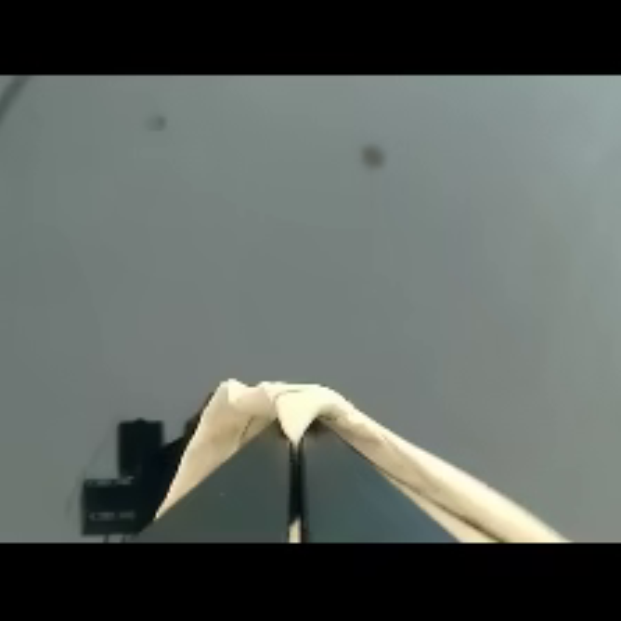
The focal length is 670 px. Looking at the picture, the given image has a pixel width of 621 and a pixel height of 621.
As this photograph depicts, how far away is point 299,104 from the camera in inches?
15.23

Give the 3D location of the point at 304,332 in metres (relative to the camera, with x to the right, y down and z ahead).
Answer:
(-0.003, 0.012, 0.356)

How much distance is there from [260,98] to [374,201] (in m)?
0.088

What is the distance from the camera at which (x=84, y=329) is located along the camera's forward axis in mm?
338

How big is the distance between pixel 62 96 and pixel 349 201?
0.548ft

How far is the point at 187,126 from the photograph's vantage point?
0.371 m

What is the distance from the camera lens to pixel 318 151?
38.4cm

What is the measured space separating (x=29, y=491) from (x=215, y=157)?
0.199m

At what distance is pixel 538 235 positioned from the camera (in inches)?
15.76

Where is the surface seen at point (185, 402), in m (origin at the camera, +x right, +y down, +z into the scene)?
(-0.064, 0.047, 0.338)

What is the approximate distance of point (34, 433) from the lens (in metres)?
0.323

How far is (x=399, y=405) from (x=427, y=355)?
3.1cm

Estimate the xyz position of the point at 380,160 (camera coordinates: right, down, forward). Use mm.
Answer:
(40, -87, 390)

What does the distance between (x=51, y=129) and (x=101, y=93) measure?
0.034m

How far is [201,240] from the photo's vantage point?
1.183 ft

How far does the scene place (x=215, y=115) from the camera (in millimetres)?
376

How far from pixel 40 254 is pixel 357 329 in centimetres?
17.1

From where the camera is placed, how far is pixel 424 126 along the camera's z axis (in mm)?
400
